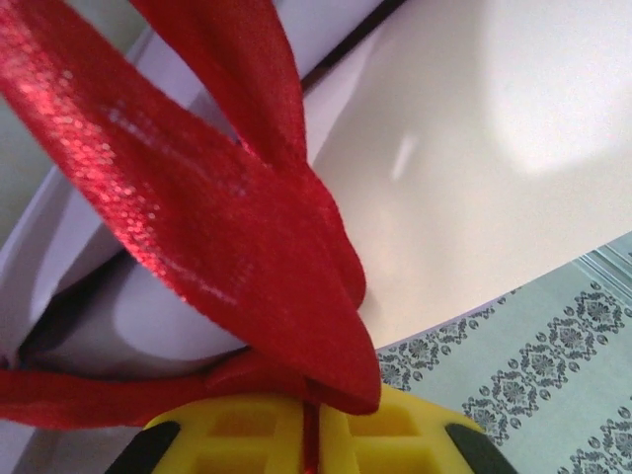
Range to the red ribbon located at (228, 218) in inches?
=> 1.9 in.
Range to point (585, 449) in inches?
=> 20.6 in.
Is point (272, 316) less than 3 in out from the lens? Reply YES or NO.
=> YES.
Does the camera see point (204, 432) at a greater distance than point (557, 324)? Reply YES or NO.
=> NO.
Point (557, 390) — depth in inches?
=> 21.8 in.
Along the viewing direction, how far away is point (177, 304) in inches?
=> 2.7 in.
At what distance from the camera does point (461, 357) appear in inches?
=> 23.2 in.
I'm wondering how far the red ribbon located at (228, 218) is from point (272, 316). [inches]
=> 0.6 in.
